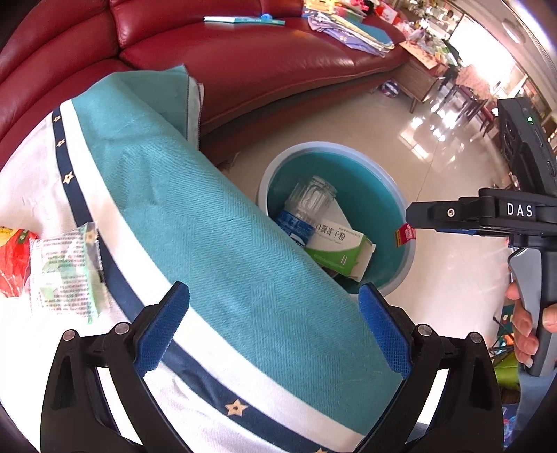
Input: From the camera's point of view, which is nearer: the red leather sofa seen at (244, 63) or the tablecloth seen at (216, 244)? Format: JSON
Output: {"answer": "tablecloth"}
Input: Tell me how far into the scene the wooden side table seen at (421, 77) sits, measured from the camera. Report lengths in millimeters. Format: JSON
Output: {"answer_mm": 1028}
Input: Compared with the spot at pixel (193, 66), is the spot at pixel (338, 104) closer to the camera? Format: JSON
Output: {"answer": false}
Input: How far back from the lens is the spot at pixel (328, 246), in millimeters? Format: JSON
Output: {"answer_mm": 340}
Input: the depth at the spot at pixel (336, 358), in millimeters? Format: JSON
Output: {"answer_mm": 137}
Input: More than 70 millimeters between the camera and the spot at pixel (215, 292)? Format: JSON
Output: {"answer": true}
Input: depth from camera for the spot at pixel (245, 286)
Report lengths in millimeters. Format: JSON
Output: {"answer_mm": 148}
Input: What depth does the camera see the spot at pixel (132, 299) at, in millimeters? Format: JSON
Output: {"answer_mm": 127}
